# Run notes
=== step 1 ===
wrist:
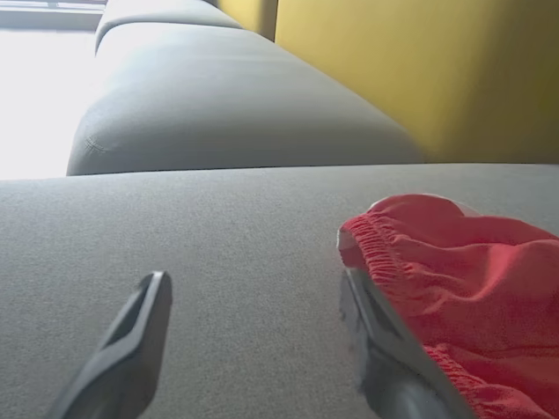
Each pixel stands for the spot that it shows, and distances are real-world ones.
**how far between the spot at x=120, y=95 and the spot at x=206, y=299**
Roughly 56.8 cm.

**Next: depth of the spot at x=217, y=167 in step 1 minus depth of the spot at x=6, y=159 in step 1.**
Close to -65.8 cm.

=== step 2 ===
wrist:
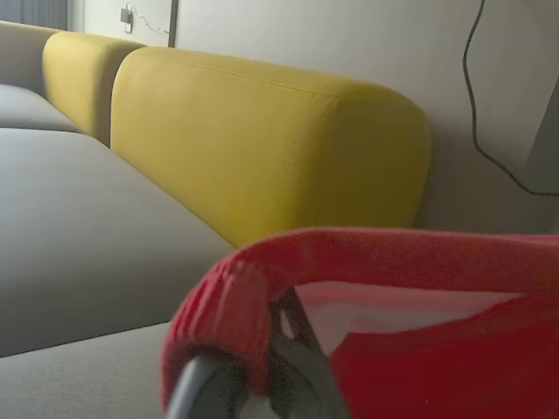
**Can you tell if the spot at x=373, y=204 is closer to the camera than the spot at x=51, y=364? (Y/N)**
N

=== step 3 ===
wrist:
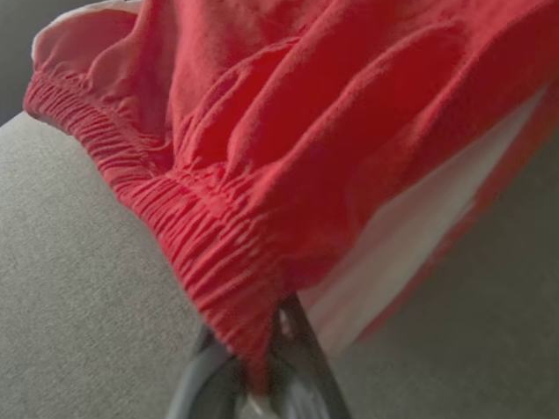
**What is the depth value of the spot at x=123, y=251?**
Close to 16.0 cm.

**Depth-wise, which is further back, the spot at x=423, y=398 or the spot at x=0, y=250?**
The spot at x=0, y=250.

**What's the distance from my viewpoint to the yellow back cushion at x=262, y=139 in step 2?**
Around 83.2 cm.

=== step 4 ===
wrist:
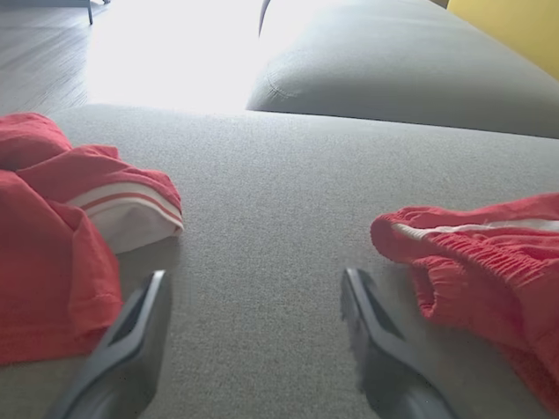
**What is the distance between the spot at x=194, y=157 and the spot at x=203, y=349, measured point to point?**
Around 19.6 cm, point to point.

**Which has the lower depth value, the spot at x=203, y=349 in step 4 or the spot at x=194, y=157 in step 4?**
It's the spot at x=203, y=349 in step 4.

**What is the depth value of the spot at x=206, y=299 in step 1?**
Estimated at 26.3 cm.

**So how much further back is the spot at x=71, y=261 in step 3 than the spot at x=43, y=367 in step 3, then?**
That's about 2.2 cm.

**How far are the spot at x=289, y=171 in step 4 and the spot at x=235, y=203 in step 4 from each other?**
Somewhere around 6.6 cm.

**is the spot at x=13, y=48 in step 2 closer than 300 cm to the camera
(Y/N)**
Y

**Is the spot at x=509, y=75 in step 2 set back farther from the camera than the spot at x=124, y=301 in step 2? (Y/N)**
Y

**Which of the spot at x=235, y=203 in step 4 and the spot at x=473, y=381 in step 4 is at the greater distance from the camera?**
The more distant is the spot at x=235, y=203 in step 4.

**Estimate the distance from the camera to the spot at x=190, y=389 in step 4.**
The spot at x=190, y=389 in step 4 sits about 18.8 cm away.

